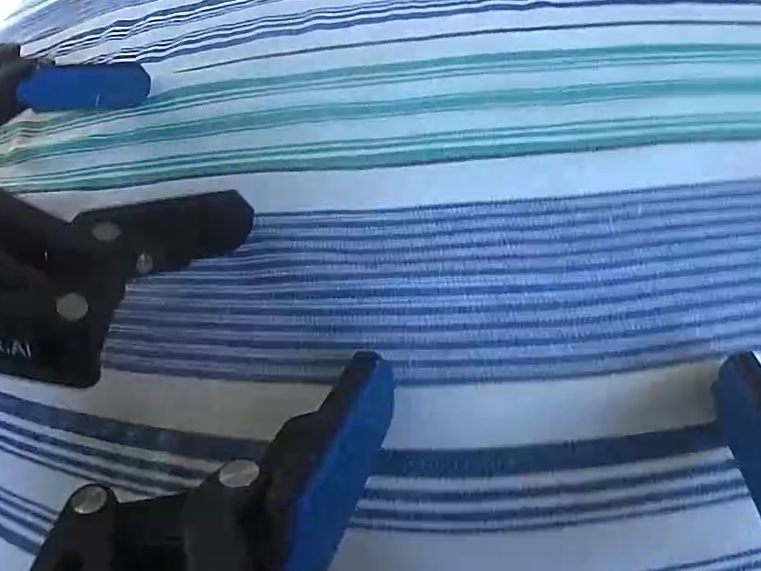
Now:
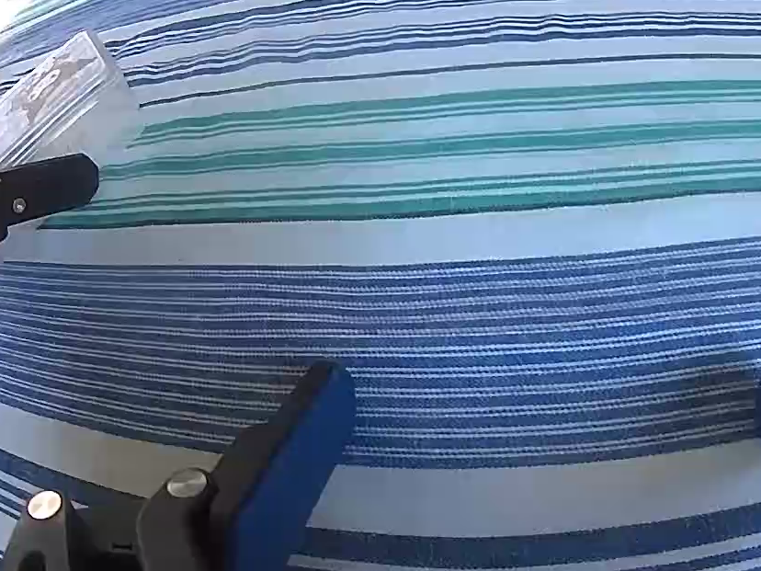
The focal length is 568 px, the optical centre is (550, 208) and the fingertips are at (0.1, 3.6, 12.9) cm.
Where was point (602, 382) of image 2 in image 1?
[581, 309]
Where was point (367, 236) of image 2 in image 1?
[365, 184]
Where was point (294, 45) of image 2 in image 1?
[298, 18]
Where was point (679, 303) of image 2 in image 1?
[652, 240]
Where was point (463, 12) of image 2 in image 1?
out of view
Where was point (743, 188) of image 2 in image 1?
[715, 138]
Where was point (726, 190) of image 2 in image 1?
[697, 140]
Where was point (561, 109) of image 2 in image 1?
[543, 70]
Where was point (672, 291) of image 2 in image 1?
[645, 229]
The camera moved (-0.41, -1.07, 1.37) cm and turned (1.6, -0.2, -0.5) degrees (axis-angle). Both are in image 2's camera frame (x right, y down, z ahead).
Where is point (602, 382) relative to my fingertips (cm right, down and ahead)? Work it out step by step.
In image 1: (581, 309)
Lens distortion: too large to triangulate
Estimated depth ≈ 12.2 cm
Right of the camera ≈ 1.1 cm
Down from the camera ≈ 3.9 cm
From the fingertips = (right, down, depth) − fingertips = (1.1, 3.9, 12.2) − (0.1, 3.6, 12.9) = (1.0, 0.3, -0.7) cm
Would closing now pinch that exact spot? yes
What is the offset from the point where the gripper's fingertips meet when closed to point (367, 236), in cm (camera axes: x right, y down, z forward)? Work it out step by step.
In image 1: (365, 184)
Lens distortion: small
Corrected for the turn = (365, 184) rotated by (-1.6, 0.2, 0.5) degrees = (367, 198)
Parallax in y = 198 − 236 = -38 px
Pixels from centre = 198 − 208 = -10 px
Depth = (focal length × move down − pixels from centre × move ahead) / parallax = (568 × (-1.07) − (-10) × 1.37) / (-38) = (-607.76 − (-13.7)) / (-38) = -594.06 / (-38) = 15.6 cm
Right of the camera ≈ -5.2 cm
Down from the camera ≈ 0.8 cm
From the fingertips = (right, down, depth) − fingertips = (-5.2, 0.8, 15.6) − (0.1, 3.6, 12.9) = (-5.3, -2.8, 2.7) cm
Would closing now pinch that exact spot? no
